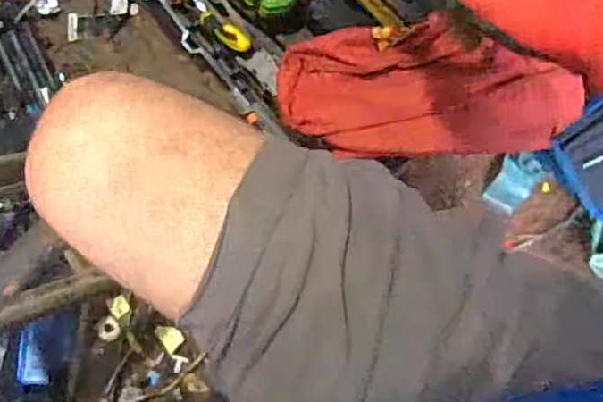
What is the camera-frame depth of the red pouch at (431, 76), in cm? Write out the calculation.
Edge pixels: (275, 92), (583, 80)
True size across the line of sight ≈ 30.4 cm
Apparent size = √((583 - 275)² + (92 - 80)²) = 308 px
Focal length ≈ 650 px
Distance = focal length × true size / apparent size = 650 × 30.4 / 308 = 64.2 cm
